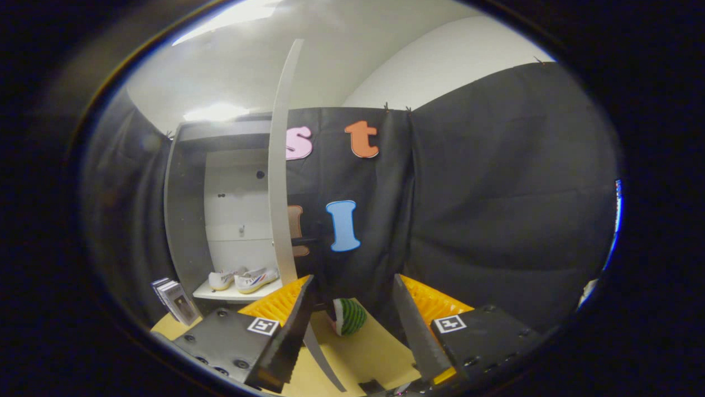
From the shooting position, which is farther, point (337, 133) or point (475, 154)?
point (337, 133)

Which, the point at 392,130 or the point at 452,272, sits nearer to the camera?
the point at 452,272

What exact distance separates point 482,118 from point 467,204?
46.4 cm

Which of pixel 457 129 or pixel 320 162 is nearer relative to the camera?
pixel 457 129

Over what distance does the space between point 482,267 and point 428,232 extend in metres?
0.354

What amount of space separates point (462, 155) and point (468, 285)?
671 mm

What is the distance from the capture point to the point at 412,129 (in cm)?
104.1

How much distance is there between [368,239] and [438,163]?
1.982ft

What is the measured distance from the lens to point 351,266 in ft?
3.282

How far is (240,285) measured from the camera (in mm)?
420

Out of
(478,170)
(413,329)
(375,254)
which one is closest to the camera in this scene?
(413,329)

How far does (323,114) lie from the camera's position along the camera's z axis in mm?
1090

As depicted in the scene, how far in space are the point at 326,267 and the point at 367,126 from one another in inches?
40.67

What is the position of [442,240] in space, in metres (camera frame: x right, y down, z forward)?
(0.421, 0.225, 0.762)

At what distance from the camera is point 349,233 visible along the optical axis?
1004 mm

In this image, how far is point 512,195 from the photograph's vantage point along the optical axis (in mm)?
484

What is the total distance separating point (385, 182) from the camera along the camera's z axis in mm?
1020

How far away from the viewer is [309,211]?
1012 mm

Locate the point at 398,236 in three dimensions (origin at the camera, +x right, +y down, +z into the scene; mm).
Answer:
(259, 245, 988)

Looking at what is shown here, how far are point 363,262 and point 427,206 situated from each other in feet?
1.656

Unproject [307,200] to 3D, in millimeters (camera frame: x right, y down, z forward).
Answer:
(-258, 13, 1016)

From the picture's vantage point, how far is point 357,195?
1033mm

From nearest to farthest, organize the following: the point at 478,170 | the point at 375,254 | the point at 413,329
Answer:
1. the point at 413,329
2. the point at 478,170
3. the point at 375,254
